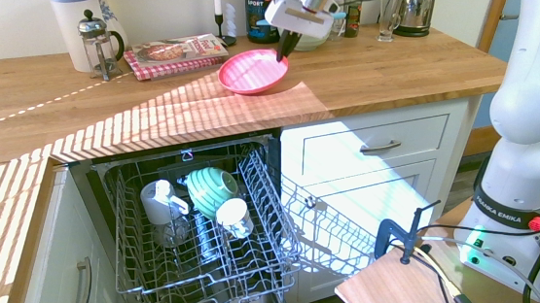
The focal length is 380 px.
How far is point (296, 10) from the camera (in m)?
0.965
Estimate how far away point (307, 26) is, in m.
1.018
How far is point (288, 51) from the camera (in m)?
1.057
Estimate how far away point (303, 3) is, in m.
0.958
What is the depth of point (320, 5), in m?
0.956
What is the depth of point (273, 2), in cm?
93.3
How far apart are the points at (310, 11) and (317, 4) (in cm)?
2.7
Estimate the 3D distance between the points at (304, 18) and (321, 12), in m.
0.049
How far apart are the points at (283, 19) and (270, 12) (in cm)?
4.1
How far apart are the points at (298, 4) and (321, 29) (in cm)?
12.1
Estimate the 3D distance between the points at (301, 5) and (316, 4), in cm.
3.9
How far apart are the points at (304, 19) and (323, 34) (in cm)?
9.1
